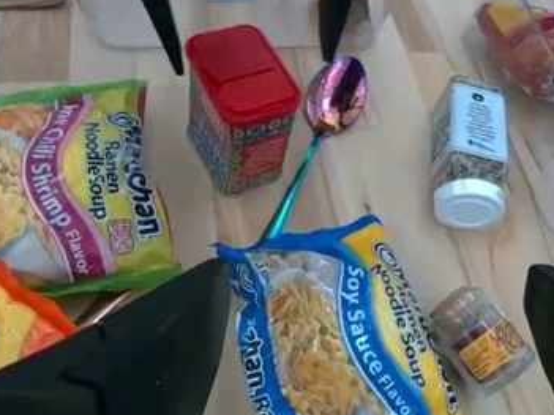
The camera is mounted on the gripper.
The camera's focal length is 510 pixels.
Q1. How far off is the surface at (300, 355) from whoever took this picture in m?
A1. About 0.243 m.

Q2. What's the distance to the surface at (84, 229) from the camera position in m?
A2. Approximately 0.274 m.

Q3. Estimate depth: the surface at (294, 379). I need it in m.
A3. I'd estimate 0.237 m.

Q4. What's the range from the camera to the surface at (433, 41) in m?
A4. 0.441 m.

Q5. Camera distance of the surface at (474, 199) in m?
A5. Its depth is about 0.317 m.

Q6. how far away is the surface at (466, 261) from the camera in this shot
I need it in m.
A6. Around 0.336 m.

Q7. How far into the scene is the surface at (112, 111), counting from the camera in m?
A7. Depth: 0.325 m.

